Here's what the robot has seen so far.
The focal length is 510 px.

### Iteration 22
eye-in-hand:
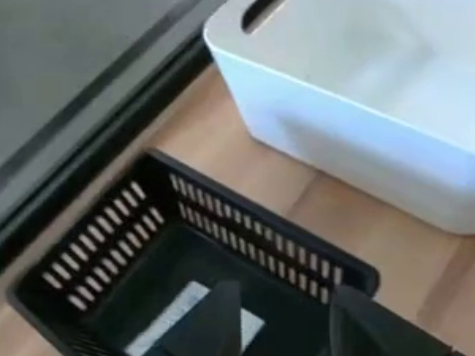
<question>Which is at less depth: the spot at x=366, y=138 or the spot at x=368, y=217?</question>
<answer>the spot at x=366, y=138</answer>

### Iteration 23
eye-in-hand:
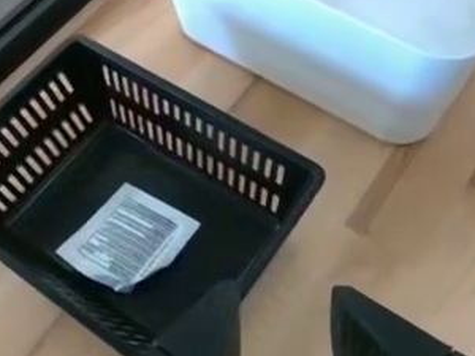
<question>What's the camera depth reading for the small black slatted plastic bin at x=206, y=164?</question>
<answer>276 mm</answer>
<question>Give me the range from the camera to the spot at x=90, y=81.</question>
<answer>286 mm</answer>
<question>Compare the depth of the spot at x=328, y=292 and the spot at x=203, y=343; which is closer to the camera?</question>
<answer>the spot at x=203, y=343</answer>

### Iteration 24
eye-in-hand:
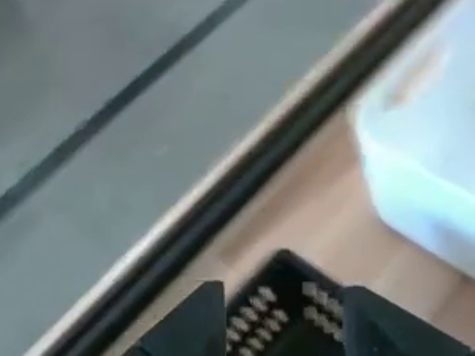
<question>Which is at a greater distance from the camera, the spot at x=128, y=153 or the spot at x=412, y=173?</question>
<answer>the spot at x=128, y=153</answer>
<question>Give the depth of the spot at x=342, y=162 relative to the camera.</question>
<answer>345 mm</answer>
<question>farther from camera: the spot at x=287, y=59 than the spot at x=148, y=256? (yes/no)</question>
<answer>yes</answer>
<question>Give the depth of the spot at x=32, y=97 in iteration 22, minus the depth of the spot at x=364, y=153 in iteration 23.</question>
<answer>1595 mm</answer>

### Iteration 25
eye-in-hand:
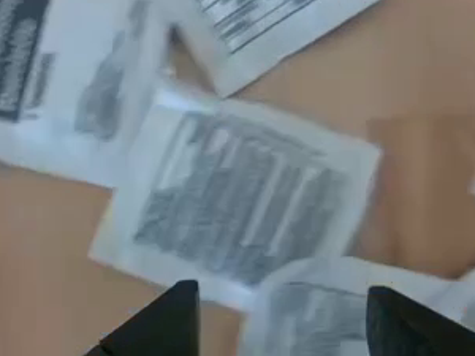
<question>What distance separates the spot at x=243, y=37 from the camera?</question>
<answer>126 mm</answer>
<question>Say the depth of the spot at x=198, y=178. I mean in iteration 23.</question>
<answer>284 mm</answer>
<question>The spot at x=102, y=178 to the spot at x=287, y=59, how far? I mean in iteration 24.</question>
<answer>707 mm</answer>
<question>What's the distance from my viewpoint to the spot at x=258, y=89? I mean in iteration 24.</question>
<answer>1653 mm</answer>
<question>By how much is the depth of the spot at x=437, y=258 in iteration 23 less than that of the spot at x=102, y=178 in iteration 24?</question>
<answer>1320 mm</answer>
